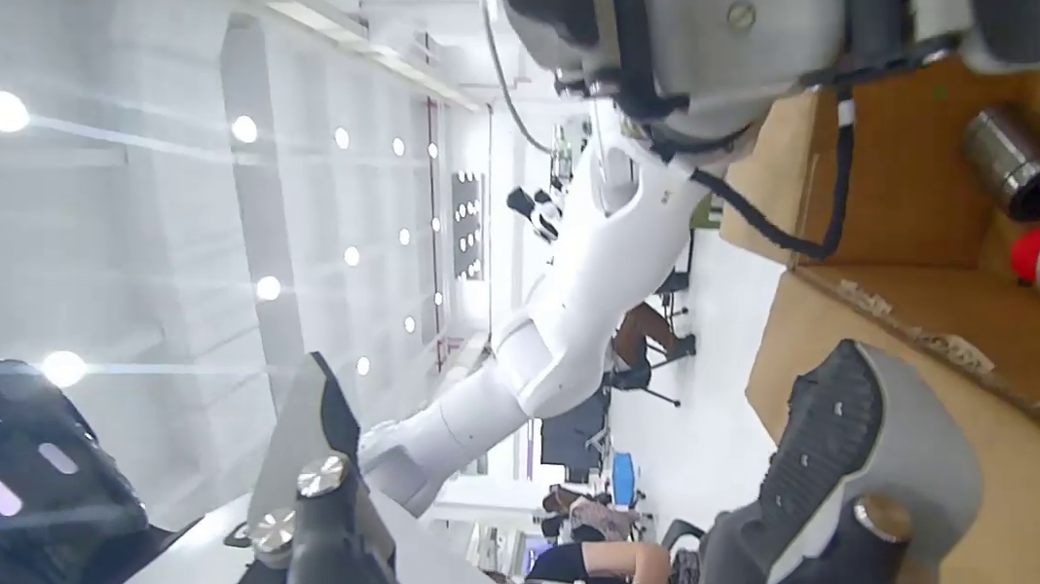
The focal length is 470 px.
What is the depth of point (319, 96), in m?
5.16
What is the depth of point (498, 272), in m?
7.15
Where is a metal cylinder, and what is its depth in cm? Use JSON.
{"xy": [1023, 160], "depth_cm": 27.6}
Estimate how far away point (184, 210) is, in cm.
403.1
